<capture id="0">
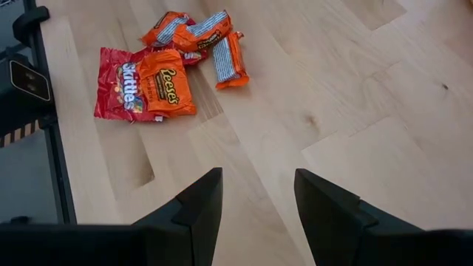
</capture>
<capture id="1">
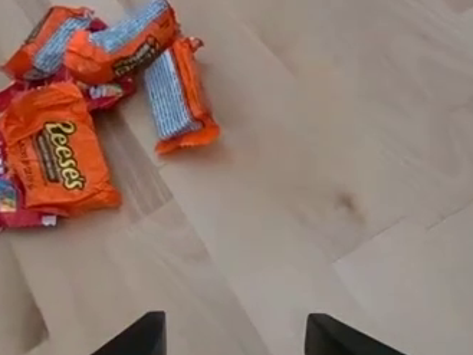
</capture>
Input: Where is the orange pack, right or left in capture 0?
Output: left
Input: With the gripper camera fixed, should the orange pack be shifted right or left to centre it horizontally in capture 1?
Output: right
